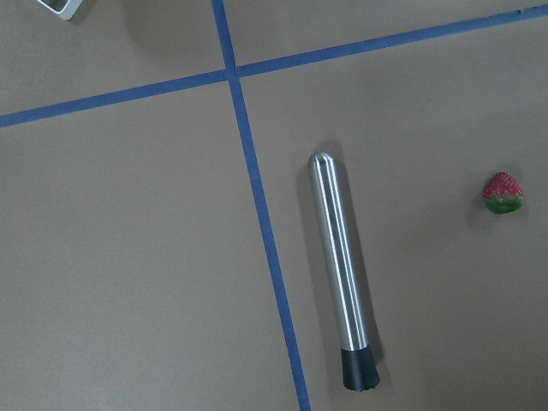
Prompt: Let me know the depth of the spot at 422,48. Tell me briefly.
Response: Approximately 35.4cm.

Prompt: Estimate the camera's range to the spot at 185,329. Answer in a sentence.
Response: Its depth is about 35.9cm.

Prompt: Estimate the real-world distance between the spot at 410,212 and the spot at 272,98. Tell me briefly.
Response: 16.2cm or so.

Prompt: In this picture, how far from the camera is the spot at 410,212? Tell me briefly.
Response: Somewhere near 36.2cm.

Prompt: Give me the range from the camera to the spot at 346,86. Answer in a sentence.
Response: Its depth is about 35.3cm.

